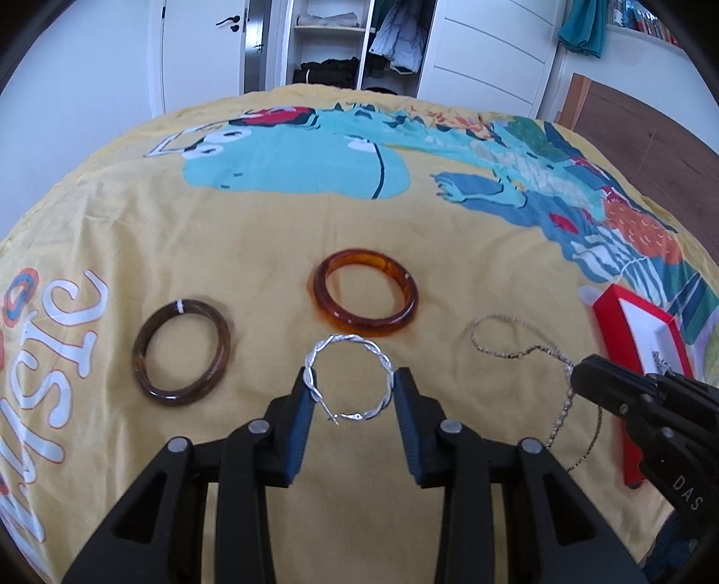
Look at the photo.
Need the camera-distance difference: the surface at x=311, y=109 minus the surface at x=509, y=387.
Answer:
The surface at x=311, y=109 is farther by 349 mm.
Need the camera-distance difference: the surface at x=211, y=131 minus the surface at x=231, y=249.
Answer:
The surface at x=211, y=131 is farther by 210 mm.
Need the camera-distance difference: the surface at x=255, y=88 minus the surface at x=534, y=414.
Answer:
The surface at x=255, y=88 is farther by 1067 mm.
How far are the surface at x=534, y=414 and the surface at x=255, y=88 from each other?
Answer:
approx 1898 mm
